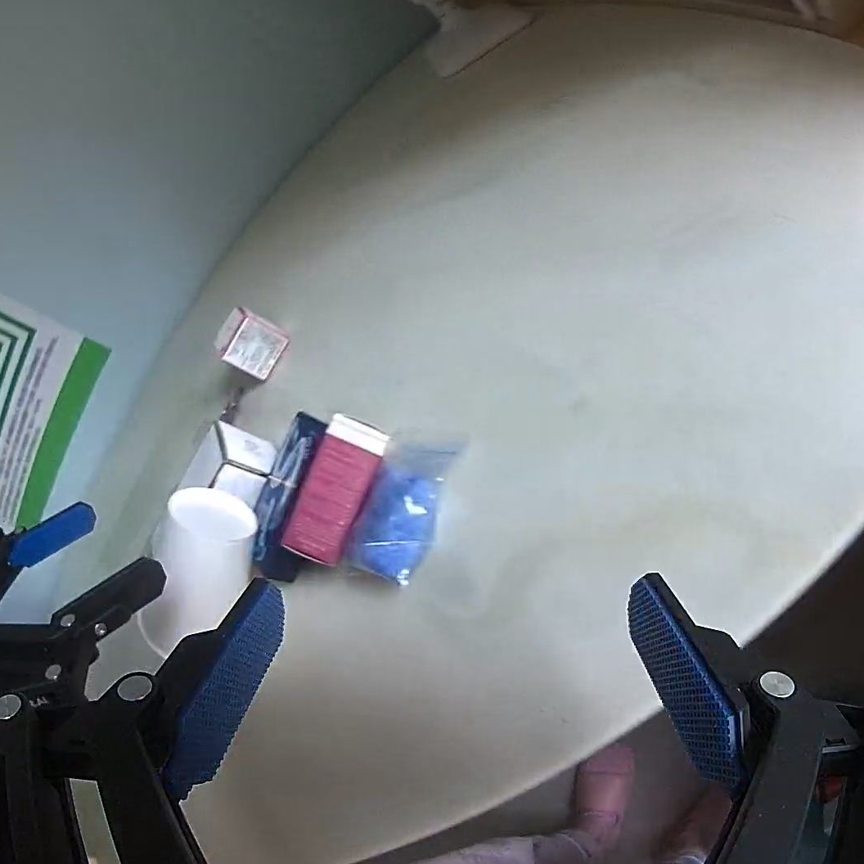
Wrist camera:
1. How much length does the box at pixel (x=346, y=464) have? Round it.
0.07 metres.
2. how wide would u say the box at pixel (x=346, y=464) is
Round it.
0.03 metres.
